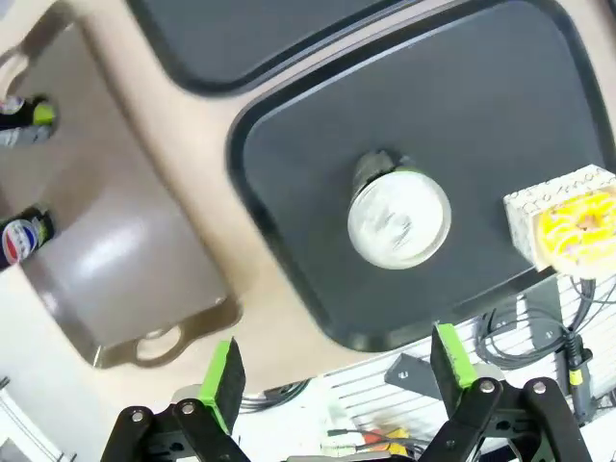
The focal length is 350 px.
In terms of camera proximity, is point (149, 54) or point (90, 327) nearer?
point (149, 54)

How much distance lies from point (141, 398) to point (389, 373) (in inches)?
15.68

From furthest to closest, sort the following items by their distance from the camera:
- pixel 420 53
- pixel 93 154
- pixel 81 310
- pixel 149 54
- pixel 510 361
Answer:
pixel 510 361
pixel 81 310
pixel 93 154
pixel 149 54
pixel 420 53

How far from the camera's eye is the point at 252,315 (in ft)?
1.159

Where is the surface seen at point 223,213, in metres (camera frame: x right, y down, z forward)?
(-0.077, -0.021, 0.315)

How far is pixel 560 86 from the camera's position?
0.228m

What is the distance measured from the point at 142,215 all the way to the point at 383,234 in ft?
0.813

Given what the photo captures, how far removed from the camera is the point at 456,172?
274mm

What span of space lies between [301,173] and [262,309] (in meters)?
0.146

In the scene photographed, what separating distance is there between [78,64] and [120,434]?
347 millimetres

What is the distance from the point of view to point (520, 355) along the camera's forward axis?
0.502 m

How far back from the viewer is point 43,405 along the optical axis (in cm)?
56.4

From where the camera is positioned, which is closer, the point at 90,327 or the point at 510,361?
the point at 90,327

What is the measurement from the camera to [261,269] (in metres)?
0.331

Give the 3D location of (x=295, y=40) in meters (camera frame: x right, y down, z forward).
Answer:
(-0.010, -0.156, 0.249)

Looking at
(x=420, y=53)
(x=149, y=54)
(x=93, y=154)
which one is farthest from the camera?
(x=93, y=154)

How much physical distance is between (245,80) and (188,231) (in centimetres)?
15.0

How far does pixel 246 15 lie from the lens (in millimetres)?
244

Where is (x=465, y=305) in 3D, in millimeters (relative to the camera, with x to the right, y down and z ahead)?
(157, 69, 319)

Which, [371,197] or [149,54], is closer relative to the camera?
[371,197]

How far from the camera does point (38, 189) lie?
329 mm

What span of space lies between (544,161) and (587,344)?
481 mm

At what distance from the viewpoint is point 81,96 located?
0.282m
